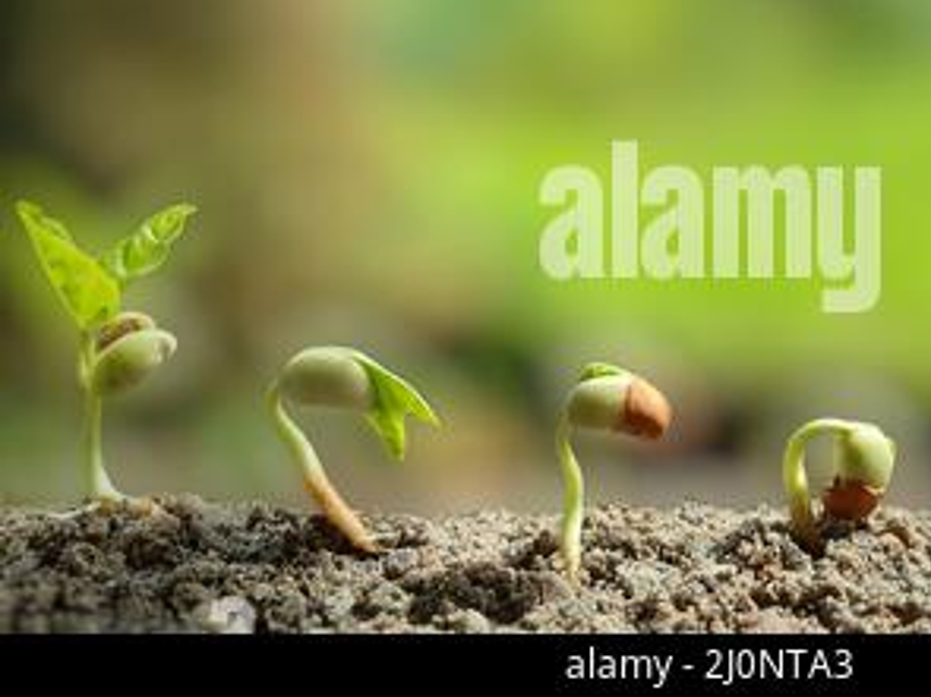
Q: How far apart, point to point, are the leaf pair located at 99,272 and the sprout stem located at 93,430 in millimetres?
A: 25 mm
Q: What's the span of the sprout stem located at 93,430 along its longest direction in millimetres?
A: 25 mm
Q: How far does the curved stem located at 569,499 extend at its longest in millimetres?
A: 24 mm
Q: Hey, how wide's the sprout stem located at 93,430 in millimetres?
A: 2 mm
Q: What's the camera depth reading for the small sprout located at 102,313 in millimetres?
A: 409 mm
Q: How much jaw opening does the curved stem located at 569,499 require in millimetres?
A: 3 mm
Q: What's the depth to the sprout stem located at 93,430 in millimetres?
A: 416 mm
